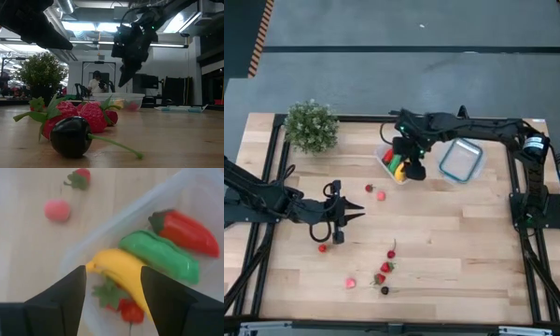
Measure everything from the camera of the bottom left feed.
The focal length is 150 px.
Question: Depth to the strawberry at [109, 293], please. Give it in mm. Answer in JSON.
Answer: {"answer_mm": 157}

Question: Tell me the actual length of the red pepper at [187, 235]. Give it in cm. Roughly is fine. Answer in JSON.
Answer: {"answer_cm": 8}

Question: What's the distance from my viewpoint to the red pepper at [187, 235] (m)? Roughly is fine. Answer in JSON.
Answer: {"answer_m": 0.15}

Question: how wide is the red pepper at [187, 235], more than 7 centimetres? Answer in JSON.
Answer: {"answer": false}

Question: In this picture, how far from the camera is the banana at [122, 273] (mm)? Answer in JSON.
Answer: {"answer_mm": 155}

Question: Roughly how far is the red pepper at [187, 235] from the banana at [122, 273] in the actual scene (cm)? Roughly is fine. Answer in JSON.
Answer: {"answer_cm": 8}

